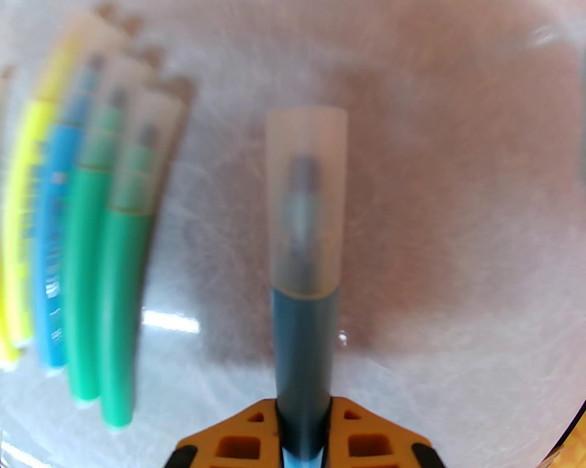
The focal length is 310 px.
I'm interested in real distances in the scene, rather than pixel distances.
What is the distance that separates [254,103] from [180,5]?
0.049 meters

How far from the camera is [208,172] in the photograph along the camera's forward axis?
0.293ft

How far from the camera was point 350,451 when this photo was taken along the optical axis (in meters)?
0.066

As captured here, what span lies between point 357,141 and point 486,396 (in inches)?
6.29

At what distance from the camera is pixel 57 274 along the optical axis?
0.077 metres

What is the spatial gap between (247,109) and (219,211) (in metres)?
0.033

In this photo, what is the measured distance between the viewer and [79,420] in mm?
108

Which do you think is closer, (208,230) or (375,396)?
(208,230)

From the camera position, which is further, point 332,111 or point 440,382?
point 440,382

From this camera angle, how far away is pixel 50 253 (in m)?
0.075

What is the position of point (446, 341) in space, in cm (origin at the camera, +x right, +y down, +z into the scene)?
(6.7, 3.9, 12.0)

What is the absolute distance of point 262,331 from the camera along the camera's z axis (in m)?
0.106

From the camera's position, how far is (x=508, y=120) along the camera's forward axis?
0.316ft

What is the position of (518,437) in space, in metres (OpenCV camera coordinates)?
(0.199, 0.166, 0.174)

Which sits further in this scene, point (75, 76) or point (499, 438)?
point (499, 438)

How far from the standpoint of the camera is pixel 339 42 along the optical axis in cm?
8.2

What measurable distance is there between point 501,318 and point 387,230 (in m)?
0.083
